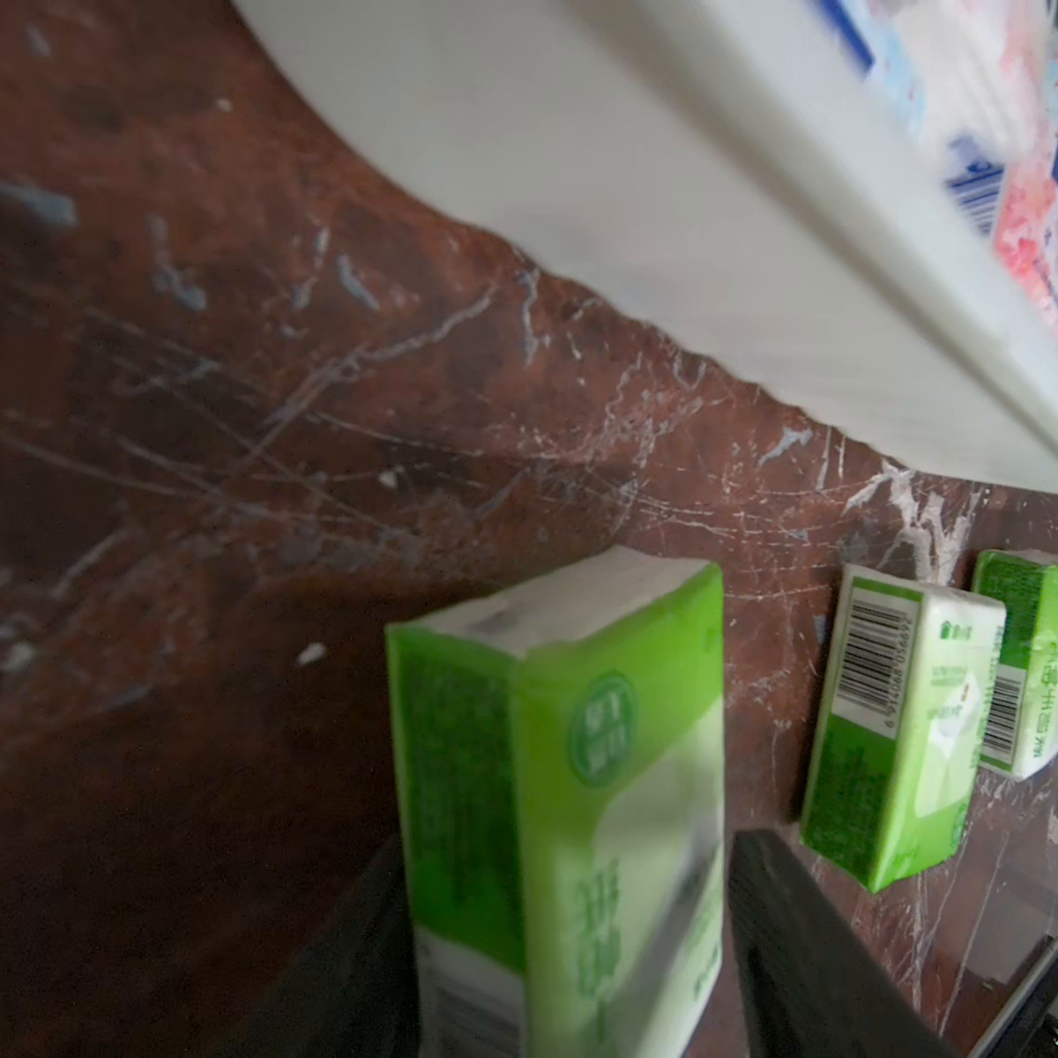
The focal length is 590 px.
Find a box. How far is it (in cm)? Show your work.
Position in the image: (1042, 585)
Endpoints: (1005, 772), (1036, 551)
Size in the image = sqrt((1036 - 1005)**2 + (772 - 551)**2) = 223 px
Physical size ~ 7.6 cm
Distance from the camera = focal length * physical size / size in the image = 590 * 7.6 / 223 = 20.1 cm
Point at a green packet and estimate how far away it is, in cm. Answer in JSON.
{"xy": [555, 685], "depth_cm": 6.3}
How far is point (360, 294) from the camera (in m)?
0.082
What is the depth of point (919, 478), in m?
0.193
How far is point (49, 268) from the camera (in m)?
0.063
